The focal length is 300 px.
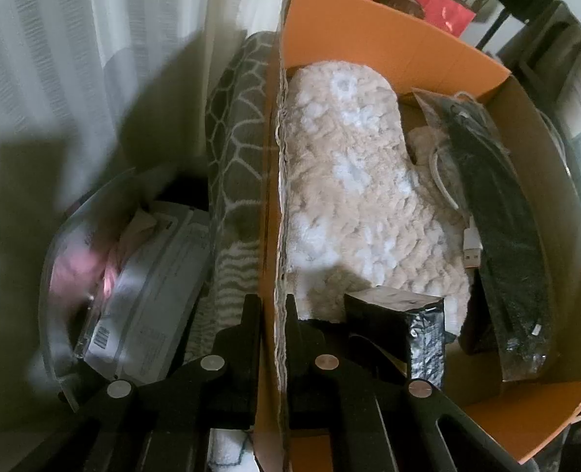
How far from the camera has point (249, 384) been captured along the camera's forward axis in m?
0.07

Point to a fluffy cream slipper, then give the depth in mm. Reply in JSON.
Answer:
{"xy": [349, 187], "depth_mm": 167}

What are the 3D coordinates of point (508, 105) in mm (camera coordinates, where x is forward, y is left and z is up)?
(229, -231, 131)

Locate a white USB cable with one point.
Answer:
[471,245]

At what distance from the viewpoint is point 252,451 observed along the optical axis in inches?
5.32

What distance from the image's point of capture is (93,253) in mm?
378

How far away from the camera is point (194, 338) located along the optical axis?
0.40 meters

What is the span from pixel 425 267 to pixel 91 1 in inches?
11.90

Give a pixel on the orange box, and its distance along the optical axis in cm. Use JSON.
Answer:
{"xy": [393, 28], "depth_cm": 19.4}

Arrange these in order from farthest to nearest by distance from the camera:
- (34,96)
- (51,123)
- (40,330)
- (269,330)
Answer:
(40,330)
(51,123)
(34,96)
(269,330)

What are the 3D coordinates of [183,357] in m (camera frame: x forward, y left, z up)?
(0.394, 0.154, -0.179)

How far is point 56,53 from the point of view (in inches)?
5.64

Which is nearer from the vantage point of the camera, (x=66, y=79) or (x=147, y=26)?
(x=66, y=79)

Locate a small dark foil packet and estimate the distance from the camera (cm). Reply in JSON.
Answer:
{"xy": [412, 328], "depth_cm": 10.4}

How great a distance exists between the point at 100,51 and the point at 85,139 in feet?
0.31

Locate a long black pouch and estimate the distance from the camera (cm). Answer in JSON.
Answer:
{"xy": [500, 226], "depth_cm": 17.4}

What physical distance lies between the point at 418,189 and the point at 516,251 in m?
0.09

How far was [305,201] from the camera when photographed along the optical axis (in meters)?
0.16

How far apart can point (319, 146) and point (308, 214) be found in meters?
0.04

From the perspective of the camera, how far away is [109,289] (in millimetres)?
406

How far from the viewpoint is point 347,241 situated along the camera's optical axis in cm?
15.7

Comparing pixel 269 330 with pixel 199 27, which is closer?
pixel 269 330
